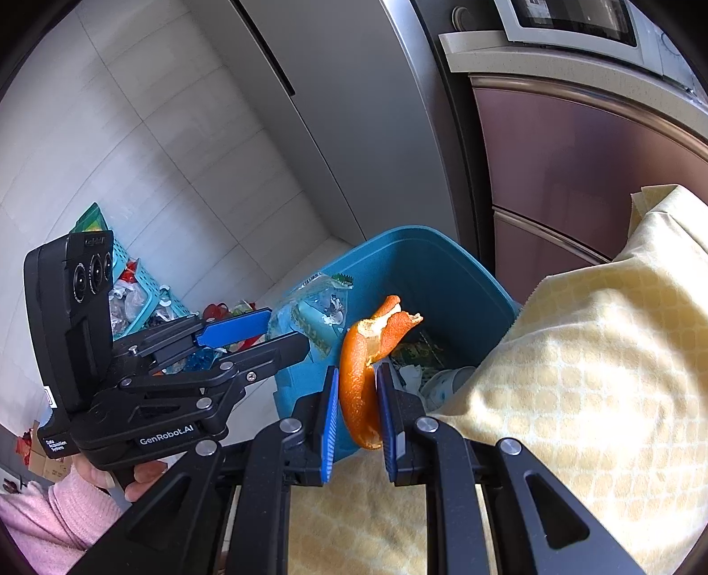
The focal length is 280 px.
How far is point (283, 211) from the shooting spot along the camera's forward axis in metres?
1.30

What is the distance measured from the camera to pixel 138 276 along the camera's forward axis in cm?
85.2

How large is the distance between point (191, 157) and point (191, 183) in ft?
0.40

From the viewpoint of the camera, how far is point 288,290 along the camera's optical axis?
4.479ft

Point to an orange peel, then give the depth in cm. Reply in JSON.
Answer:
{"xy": [363, 368], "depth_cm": 11.8}

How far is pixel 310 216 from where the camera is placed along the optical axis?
139.3cm

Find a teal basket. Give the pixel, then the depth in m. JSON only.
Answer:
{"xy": [144, 292], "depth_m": 0.855}

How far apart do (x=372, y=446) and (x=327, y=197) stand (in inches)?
44.70

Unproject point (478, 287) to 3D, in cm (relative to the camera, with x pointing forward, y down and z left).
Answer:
(22.9, -0.1, -11.2)

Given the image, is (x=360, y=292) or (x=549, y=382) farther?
(x=360, y=292)

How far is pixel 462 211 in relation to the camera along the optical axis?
622 mm

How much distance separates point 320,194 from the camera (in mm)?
1177

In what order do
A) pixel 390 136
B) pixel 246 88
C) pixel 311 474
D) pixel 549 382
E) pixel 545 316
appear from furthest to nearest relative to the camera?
pixel 246 88 → pixel 390 136 → pixel 545 316 → pixel 549 382 → pixel 311 474

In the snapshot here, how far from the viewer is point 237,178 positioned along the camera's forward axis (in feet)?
3.62

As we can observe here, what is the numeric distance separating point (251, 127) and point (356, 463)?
1.31m

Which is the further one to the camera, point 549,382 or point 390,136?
point 390,136

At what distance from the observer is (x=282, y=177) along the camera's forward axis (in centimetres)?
122.1

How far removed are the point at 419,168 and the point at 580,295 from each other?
0.55 meters

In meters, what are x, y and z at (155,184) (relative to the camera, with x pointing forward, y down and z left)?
(0.885, -0.455, 0.841)
